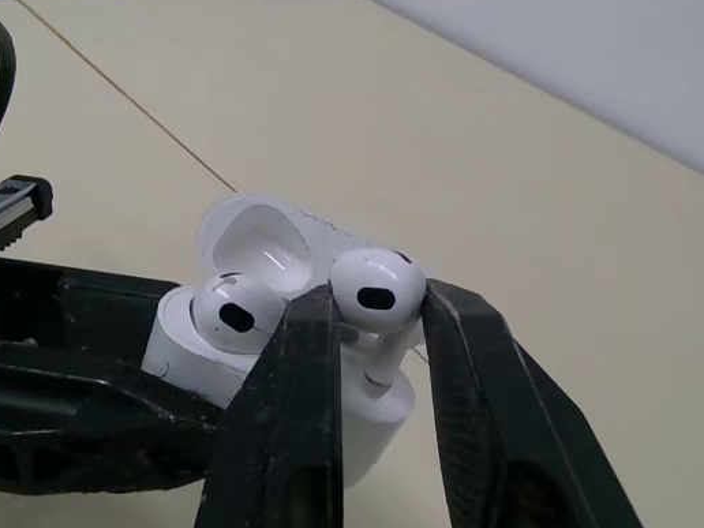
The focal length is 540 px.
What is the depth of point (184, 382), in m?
0.100
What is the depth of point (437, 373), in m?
0.082
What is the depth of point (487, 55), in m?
0.635
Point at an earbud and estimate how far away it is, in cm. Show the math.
Pixel: (238, 313)
Opposite edges: (217, 348), (251, 279)
Size in the image = √((251 - 217)² + (348 - 279)²) = 77 px
Real size ≈ 1.5 cm
Distance = focal length · real size / size in the image = 540 · 1.5 / 77 = 10.5 cm
